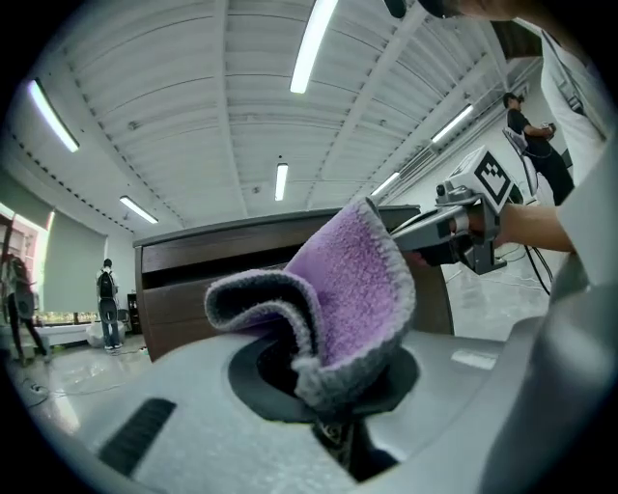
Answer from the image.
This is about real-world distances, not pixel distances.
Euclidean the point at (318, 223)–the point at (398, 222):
0.24 metres.
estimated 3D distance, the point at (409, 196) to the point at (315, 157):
3.63 metres.
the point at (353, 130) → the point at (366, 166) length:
1.34 metres.
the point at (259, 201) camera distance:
3.81 metres.
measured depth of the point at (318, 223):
0.30 metres.
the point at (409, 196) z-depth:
4.38 metres.
